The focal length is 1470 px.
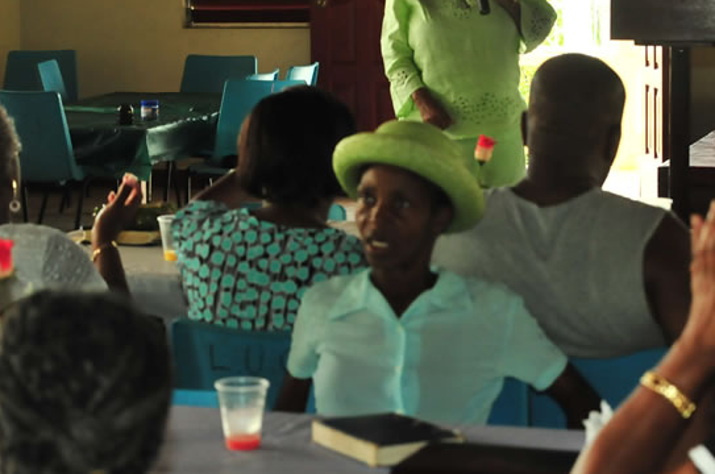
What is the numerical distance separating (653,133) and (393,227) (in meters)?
6.38

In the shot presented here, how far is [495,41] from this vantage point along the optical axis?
16.5 ft

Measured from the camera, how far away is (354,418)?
220 centimetres

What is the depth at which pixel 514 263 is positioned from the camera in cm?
278

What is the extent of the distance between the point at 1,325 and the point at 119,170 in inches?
240

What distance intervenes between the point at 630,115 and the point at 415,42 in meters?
4.91

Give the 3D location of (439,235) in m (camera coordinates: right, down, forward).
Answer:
(0.15, 0.00, 2.68)

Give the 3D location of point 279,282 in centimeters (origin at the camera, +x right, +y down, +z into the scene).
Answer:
(-16, 9, 293)

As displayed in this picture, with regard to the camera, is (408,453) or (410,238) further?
(410,238)

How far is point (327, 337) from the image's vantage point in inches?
101

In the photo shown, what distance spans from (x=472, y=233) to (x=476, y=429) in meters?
0.67

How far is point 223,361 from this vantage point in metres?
2.94

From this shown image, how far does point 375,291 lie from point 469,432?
1.42ft

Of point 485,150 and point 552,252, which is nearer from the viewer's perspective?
point 552,252

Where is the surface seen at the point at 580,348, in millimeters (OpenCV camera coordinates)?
(415, 207, 2760)

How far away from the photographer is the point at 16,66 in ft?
32.0

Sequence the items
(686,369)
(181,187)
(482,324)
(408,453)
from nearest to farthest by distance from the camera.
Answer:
(686,369) < (408,453) < (482,324) < (181,187)

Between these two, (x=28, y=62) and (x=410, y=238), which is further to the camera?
(x=28, y=62)

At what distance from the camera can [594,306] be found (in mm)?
2721

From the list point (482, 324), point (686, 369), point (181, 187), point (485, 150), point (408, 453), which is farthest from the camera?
point (181, 187)

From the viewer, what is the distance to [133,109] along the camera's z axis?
7.97 metres

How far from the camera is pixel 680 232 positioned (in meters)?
2.70

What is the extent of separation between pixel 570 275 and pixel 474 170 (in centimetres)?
218
